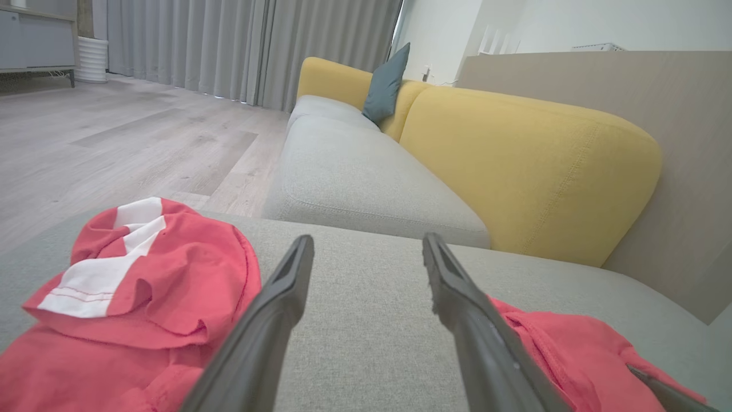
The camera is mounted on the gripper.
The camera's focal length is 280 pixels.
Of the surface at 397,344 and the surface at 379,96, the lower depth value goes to the surface at 397,344.
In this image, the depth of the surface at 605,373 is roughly 23.1cm.
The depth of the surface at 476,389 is 6.1cm.
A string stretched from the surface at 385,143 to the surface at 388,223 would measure 73.3cm.
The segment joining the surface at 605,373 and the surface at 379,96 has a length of 183.7cm.
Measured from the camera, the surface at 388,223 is 62.5cm away.
